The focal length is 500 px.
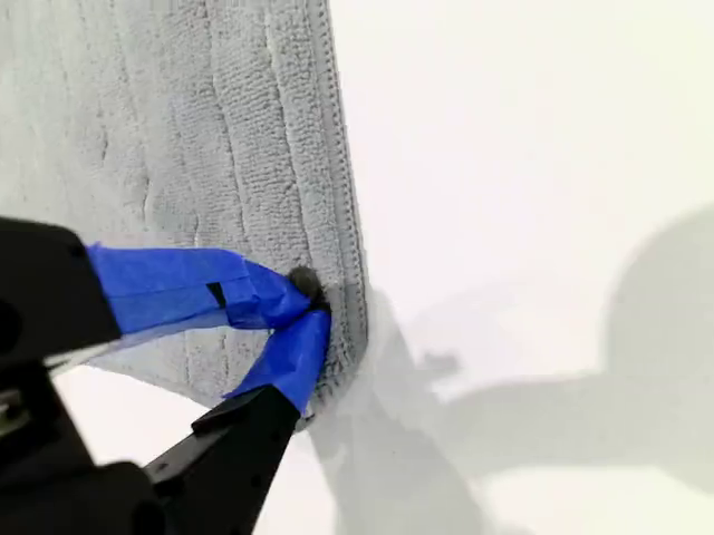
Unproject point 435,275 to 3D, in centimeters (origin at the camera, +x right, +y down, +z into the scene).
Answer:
(1.7, 0.2, 11.8)

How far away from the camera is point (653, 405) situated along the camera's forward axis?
10.0 centimetres

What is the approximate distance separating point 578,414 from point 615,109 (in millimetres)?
62

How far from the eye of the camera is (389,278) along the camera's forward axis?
0.413 ft

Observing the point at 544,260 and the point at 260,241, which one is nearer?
the point at 544,260

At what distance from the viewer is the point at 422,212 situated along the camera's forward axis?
0.12m

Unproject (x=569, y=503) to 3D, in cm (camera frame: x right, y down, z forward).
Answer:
(4.7, 5.3, 11.4)

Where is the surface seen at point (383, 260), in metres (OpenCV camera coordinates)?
(0.005, -0.002, 0.126)

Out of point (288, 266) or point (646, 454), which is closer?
point (646, 454)

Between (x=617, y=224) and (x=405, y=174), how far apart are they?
46 mm

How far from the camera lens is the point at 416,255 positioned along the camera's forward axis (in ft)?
0.40

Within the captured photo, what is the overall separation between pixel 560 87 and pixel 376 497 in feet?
0.38

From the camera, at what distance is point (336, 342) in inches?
5.52

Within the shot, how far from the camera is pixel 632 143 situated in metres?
0.09

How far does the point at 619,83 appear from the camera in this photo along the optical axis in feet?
0.30

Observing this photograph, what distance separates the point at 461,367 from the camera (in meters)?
0.12

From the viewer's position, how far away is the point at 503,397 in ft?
0.38

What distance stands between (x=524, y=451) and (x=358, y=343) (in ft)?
0.16

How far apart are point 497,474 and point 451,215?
63 millimetres

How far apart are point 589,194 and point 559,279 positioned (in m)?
0.02
